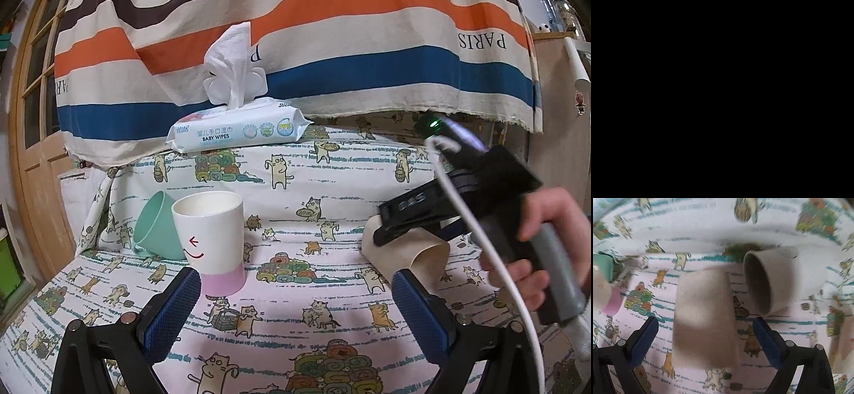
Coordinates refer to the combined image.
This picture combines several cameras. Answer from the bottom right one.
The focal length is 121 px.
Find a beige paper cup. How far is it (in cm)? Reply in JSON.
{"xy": [703, 318], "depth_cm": 10.5}
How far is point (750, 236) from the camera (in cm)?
13.7
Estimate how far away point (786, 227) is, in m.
0.111
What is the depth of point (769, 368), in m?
0.117
